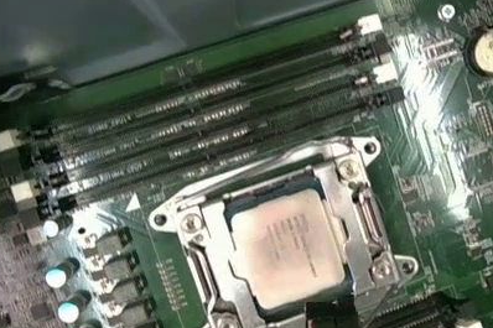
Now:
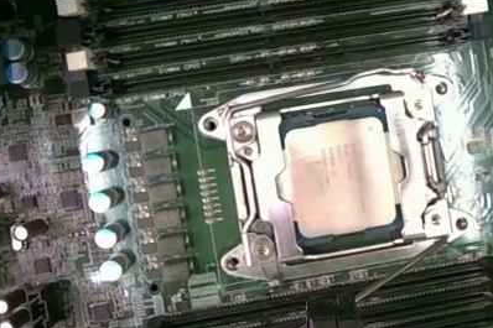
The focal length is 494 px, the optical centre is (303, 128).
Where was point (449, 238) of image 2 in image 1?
[398, 283]
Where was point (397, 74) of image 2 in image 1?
[326, 144]
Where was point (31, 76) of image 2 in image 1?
out of view
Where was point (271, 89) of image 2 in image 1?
[212, 177]
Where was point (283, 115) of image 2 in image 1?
[225, 201]
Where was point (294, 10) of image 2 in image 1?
[220, 101]
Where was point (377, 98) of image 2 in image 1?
[310, 169]
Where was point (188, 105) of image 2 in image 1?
[137, 205]
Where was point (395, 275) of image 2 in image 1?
hidden
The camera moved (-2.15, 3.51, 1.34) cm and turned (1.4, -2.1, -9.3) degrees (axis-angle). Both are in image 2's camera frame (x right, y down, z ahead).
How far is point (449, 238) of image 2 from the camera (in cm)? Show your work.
Same point in image 1: (398, 283)
Lens distortion: small
With the camera's turn undone = (398, 283) rotated by (-1.4, 2.1, 9.3) degrees = (390, 312)
Parallax in y = 312 - 238 = 74 px
Pixels from centre = 312 - 128 = 184 px
Depth = (focal length * move down - pixels from centre * move ahead) / parallax = (494 * 3.51 - 184 * 1.34) / 74 = (1733.94 - 246.56) / 74 = 1487.38 / 74 = 20.1 cm
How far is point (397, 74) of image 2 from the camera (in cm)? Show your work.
Same point in image 1: (326, 144)
Lens distortion: small
With the camera's turn undone = (326, 144) rotated by (-1.4, 2.1, 9.3) degrees = (340, 161)
Parallax in y = 161 - 74 = 87 px
Pixels from centre = 161 - 128 = 33 px
Depth = (focal length * move down - pixels from centre * move ahead) / parallax = (494 * 3.51 - 33 * 1.34) / 87 = (1733.94 - 44.22) / 87 = 1689.72 / 87 = 19.4 cm
